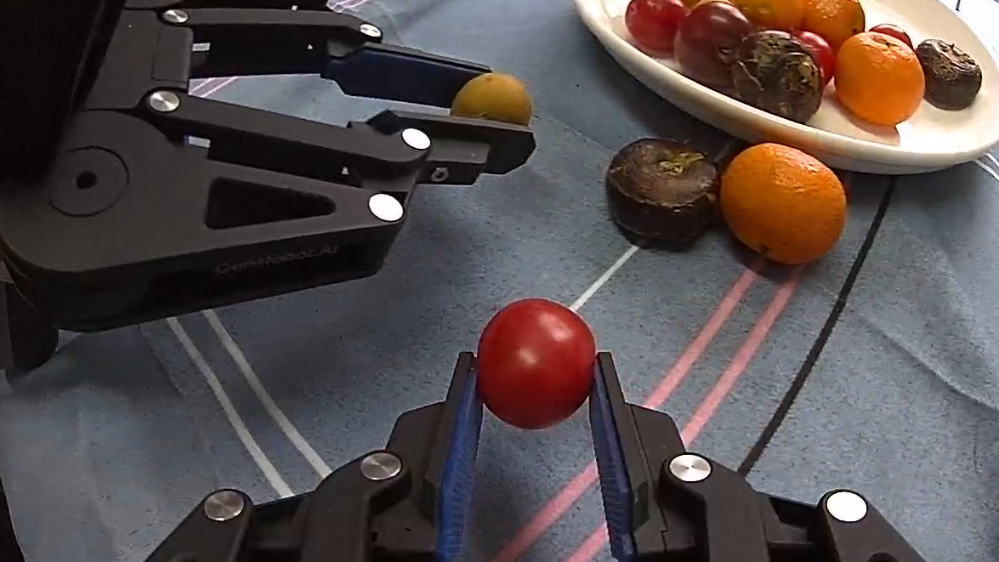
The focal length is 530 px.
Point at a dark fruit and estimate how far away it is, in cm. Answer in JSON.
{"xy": [662, 184], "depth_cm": 17.0}
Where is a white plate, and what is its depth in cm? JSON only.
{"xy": [922, 16], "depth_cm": 25.1}
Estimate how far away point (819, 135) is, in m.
0.161
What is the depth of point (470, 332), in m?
0.161
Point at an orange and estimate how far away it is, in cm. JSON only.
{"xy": [780, 200], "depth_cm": 15.0}
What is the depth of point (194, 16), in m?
0.112
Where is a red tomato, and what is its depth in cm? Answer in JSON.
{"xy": [535, 354], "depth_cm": 10.8}
